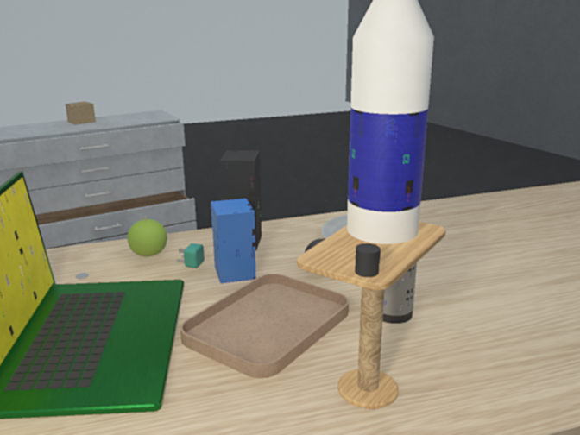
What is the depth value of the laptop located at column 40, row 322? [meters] 0.908 m
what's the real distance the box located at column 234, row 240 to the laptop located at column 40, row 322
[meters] 0.346 m
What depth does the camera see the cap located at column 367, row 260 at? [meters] 0.604 m
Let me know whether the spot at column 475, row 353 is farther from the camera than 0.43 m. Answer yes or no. yes
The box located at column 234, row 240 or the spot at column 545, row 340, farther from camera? the box located at column 234, row 240
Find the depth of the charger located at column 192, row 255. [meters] 1.101 m
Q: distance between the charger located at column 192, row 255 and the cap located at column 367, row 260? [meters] 0.564 m
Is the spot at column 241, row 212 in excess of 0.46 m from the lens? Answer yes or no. yes
